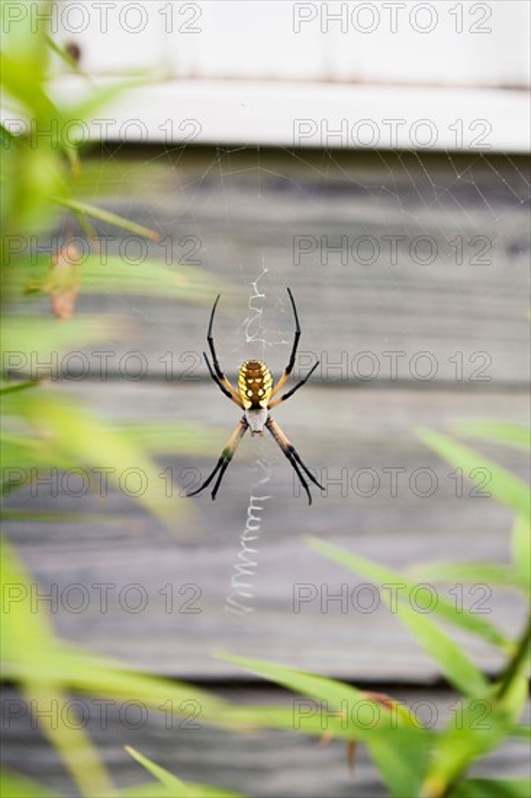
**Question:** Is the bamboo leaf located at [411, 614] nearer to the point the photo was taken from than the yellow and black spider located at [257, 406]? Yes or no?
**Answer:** yes

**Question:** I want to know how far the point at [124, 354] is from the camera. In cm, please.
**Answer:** 53.3 centimetres

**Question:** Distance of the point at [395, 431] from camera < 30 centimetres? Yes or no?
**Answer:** no

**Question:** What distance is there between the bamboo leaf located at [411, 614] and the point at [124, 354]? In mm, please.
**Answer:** 184 millimetres

